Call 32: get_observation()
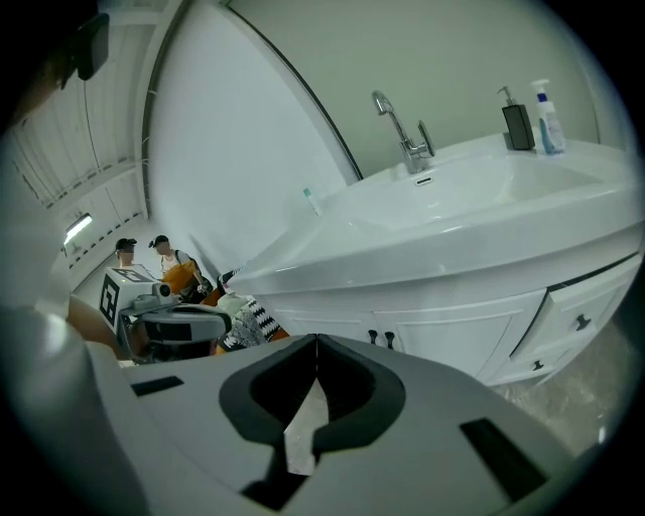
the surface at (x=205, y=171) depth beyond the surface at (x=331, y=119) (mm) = 272
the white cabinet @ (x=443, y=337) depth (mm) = 211
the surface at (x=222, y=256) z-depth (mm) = 1436
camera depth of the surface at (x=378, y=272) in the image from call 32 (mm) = 148
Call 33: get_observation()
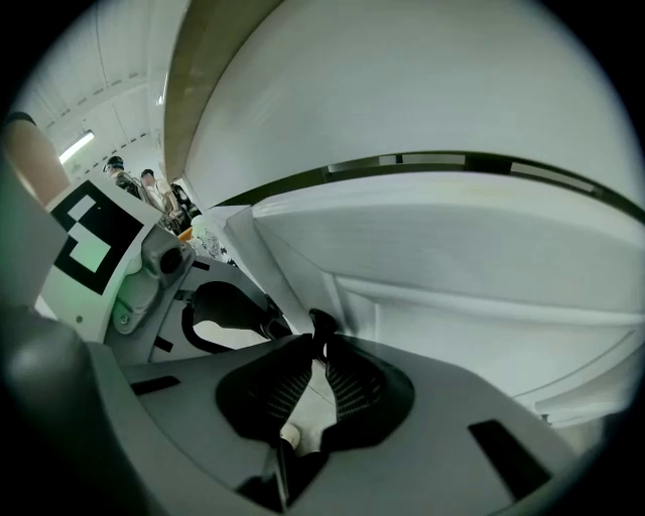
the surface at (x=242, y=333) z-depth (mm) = 789
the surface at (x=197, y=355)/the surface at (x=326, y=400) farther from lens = surface at (x=326, y=400)
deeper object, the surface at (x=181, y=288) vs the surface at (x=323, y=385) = surface at (x=323, y=385)
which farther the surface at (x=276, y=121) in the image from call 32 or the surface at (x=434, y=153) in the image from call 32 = surface at (x=276, y=121) in the image from call 32
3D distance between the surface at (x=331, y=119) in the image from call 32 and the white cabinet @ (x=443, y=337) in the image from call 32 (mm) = 899
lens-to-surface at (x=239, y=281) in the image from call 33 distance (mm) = 124
